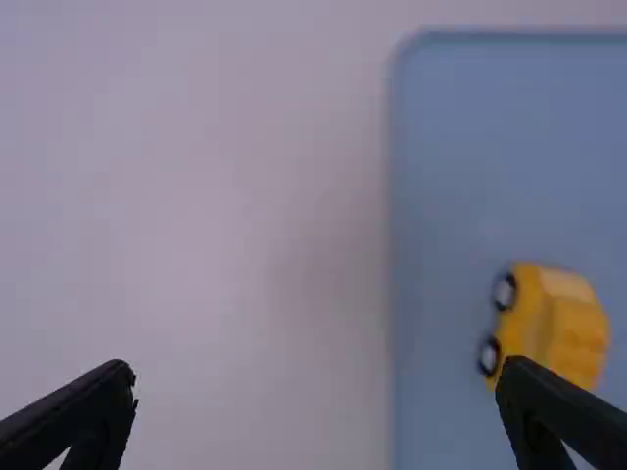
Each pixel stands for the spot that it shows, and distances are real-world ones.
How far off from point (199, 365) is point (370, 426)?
5.61 inches

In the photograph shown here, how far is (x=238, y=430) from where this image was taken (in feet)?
0.978

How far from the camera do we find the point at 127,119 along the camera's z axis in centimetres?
29.4

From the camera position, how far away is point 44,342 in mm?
294

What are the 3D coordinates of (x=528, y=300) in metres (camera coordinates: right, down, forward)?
(0.150, 0.042, 0.268)

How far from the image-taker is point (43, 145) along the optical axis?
0.958ft

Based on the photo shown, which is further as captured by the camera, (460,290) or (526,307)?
(460,290)

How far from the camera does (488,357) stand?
29.5cm

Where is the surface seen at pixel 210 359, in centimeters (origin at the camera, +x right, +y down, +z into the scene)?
(-8.1, 9.3, 29.7)

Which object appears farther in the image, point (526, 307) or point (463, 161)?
point (463, 161)

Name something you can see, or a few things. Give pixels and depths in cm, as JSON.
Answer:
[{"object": "yellow plastic block taxi", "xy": [554, 324], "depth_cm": 25.0}, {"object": "flat blue tray", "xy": [490, 147], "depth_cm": 29.9}]

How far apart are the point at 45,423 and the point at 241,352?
0.783ft

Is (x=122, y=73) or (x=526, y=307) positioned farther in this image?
(x=122, y=73)

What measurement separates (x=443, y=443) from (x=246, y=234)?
225 mm

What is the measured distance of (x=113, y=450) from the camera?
0.086 m

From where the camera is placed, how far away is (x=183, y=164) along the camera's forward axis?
0.968 ft

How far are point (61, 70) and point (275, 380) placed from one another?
291mm

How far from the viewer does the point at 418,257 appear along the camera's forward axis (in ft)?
0.980
